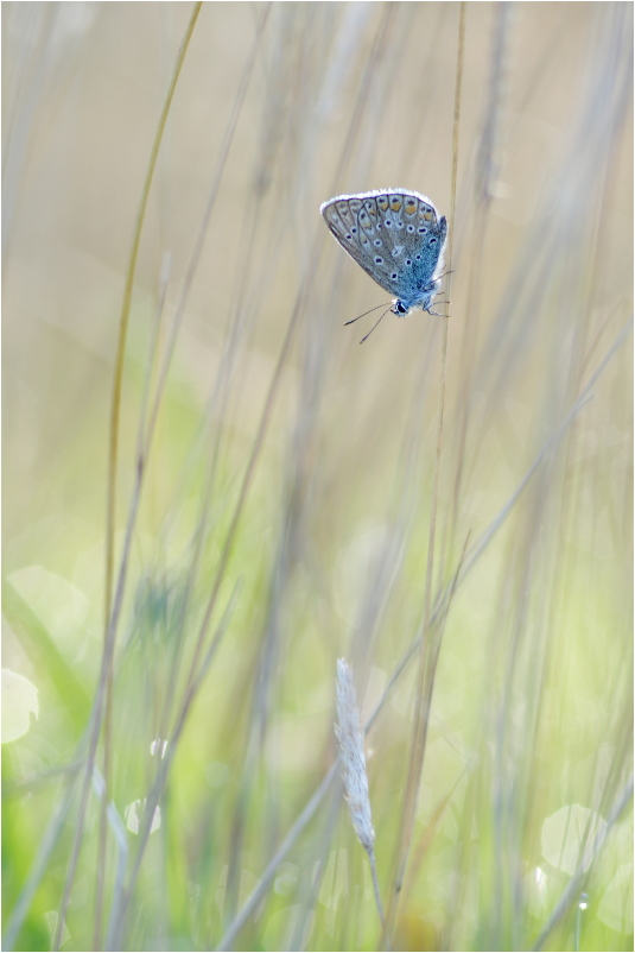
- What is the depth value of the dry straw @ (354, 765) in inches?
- 5.4 in.
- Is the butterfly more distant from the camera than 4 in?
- Yes.
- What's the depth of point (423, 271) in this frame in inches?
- 7.1 in.
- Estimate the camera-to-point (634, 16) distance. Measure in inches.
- 7.6 in.
